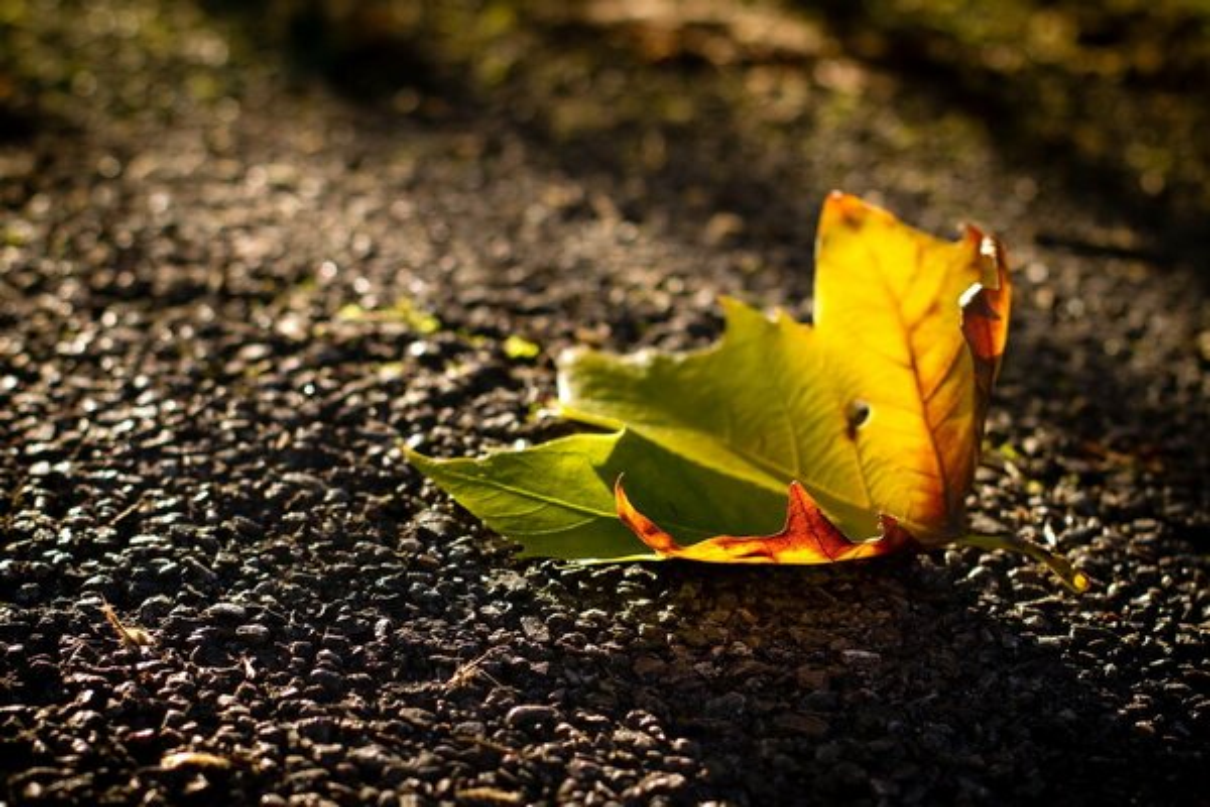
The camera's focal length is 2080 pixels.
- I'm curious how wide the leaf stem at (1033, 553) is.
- 0.3 cm.
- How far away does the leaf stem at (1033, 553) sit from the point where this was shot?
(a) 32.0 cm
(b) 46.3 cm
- b
